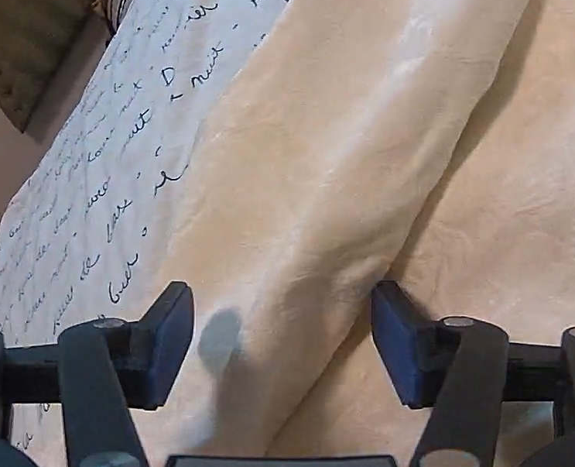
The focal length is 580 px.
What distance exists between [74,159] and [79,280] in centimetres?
21.7

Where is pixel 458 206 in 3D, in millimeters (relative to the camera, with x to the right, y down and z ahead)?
(43, -6, 141)

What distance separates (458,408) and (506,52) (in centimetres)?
11.2

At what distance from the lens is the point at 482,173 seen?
143 millimetres

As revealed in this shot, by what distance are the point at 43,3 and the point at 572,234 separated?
56.50 inches

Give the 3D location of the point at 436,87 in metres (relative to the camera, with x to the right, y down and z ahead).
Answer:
(0.037, -0.036, 0.139)

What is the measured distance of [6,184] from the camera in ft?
4.943

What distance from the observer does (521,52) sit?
14.5 cm

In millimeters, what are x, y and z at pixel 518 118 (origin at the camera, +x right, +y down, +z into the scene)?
(62, -30, 144)

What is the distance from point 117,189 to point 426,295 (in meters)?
0.302

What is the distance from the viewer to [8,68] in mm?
1315

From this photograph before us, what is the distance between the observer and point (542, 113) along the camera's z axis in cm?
14.5

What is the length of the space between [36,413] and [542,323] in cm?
34.5

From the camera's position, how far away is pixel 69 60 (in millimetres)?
1389

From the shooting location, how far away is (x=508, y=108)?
0.142m

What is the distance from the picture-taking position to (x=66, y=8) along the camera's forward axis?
1.286 metres

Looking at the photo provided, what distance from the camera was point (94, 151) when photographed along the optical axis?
497 millimetres

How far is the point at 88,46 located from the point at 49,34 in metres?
0.114
